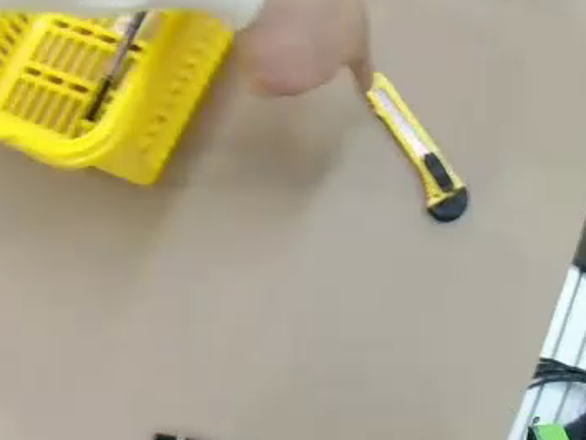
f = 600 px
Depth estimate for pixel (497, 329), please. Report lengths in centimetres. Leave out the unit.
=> 46.2
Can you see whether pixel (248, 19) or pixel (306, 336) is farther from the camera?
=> pixel (306, 336)
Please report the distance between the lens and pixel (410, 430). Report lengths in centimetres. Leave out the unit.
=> 44.6
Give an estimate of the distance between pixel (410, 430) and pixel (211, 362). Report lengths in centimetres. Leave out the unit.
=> 16.7
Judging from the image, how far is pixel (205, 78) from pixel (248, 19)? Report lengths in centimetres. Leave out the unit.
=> 18.5
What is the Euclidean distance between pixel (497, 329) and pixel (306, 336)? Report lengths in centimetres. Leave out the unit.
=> 15.6
